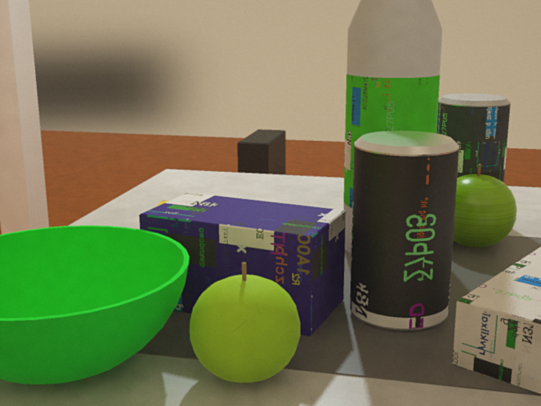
### Tell me if the surface at x=68, y=364 is beyond 7 inches from the camera.
Yes.

### Tell me if the surface at x=366, y=214 is beyond 10 inches from the camera.
Yes.

### Tell me if the bowl at x=79, y=284 is beyond 50 inches from the camera.
No.

### Tell me if the can at x=402, y=229 is beyond 30 inches from the camera.
No.

### Tell me if the box at x=261, y=242 is beyond 36 inches from the camera.
No.

### Tell me if the surface at x=345, y=257 is beyond 40 inches from the camera.
No.

### Could you estimate how far the surface at x=535, y=306 is from the camera in inches?
15.7

### Which sits further from the lens, the surface at x=201, y=310 or the surface at x=383, y=80?
surface at x=383, y=80

